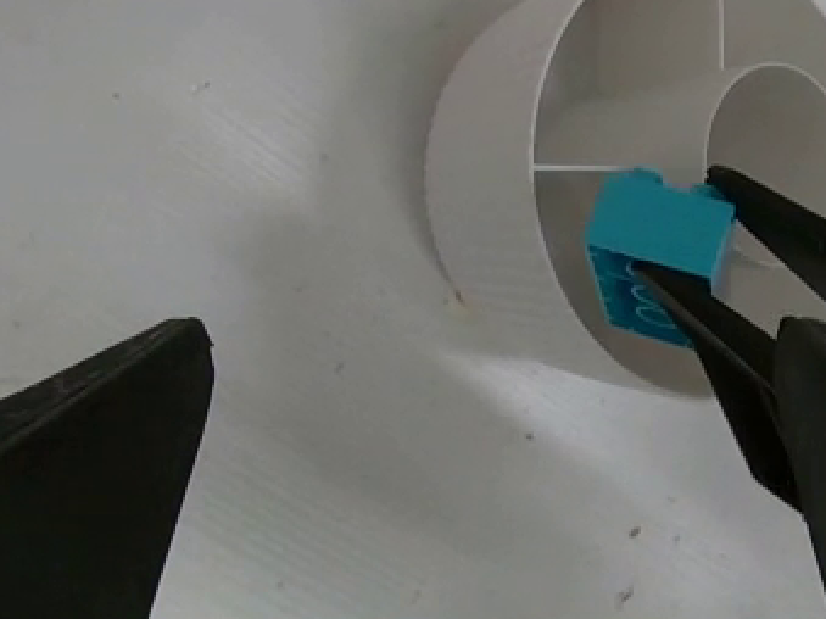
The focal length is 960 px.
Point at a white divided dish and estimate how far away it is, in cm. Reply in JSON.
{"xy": [676, 62], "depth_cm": 32.7}
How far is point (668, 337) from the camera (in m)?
0.255
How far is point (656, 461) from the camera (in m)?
0.414
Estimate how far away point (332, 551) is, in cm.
33.7
